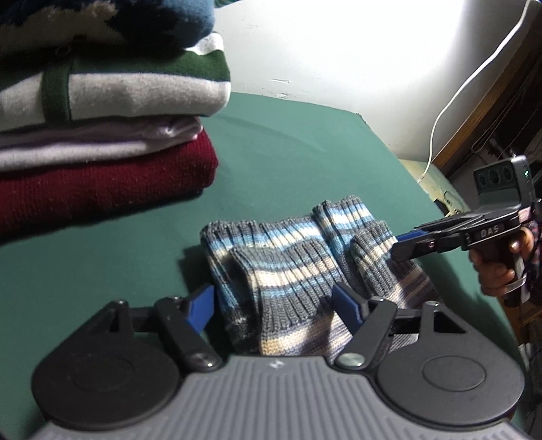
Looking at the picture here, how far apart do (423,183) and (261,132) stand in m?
0.793

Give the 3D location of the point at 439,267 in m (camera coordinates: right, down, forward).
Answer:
(0.223, 0.059, 0.300)

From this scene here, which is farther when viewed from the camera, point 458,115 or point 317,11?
point 458,115

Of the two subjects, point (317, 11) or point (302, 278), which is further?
point (317, 11)

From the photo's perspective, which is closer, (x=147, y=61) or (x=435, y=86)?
(x=147, y=61)

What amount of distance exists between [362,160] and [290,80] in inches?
7.95

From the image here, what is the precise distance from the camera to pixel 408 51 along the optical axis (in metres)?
0.459

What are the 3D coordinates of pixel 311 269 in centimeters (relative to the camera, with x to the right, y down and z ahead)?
(2.2, 3.1, 17.2)

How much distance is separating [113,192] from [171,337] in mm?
123

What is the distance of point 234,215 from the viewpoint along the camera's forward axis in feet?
0.696

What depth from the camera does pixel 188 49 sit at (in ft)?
0.435

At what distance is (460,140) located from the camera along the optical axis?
1057mm

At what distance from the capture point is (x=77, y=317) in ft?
0.354

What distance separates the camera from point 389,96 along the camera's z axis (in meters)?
0.586

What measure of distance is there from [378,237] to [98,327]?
227 mm

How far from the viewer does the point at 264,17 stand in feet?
0.937

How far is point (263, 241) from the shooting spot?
173 millimetres

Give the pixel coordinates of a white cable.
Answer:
(474, 74)
